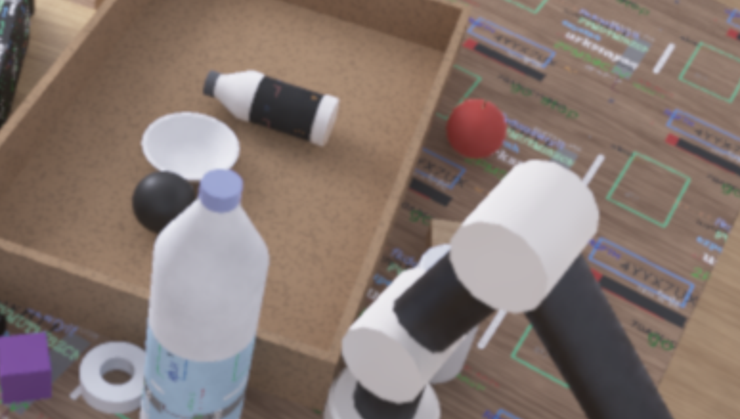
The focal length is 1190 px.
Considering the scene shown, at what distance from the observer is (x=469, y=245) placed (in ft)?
2.807

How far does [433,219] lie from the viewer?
127.2 cm

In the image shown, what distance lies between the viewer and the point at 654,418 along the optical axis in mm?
939

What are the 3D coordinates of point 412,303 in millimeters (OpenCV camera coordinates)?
(34, 75, 957)

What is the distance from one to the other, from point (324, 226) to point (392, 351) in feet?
1.066

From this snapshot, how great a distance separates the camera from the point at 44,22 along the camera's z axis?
142.9 centimetres

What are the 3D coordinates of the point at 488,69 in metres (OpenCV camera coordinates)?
(0.152, -0.179, 1.525)

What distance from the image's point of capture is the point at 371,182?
1.334m

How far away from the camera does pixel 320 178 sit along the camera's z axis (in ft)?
4.341

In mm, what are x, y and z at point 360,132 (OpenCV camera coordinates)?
(-11, -90, 1389)

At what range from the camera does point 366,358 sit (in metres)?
0.996

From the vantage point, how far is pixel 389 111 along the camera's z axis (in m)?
1.426

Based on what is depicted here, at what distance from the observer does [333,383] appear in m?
1.095
